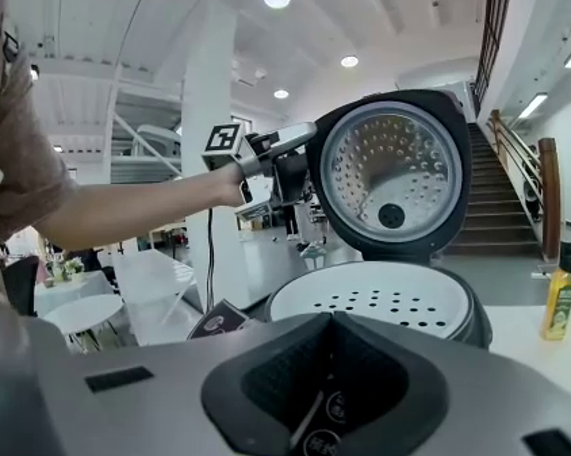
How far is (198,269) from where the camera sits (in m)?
1.283

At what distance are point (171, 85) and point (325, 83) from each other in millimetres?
6447

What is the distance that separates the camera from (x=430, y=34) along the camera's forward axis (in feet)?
11.821

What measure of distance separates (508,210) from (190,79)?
3.667 m

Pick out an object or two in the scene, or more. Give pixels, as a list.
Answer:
- tray (371, 306)

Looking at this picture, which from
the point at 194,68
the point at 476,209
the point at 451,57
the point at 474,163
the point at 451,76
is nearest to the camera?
the point at 194,68

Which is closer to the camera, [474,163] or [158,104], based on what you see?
[158,104]

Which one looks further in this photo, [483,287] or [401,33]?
[401,33]

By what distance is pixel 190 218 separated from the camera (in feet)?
4.103

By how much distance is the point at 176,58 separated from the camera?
166.8cm

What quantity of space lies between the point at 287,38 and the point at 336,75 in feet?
7.687

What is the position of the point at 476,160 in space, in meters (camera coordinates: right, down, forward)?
(3.563, -1.278, 2.656)

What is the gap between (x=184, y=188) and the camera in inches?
12.30

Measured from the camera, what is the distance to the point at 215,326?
0.173m

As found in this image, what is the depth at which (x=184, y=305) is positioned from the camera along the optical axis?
2.049 metres

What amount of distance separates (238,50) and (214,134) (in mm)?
7106

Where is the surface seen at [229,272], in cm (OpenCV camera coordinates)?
(-36.2, 28.4, 132.6)

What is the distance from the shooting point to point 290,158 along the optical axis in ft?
1.180
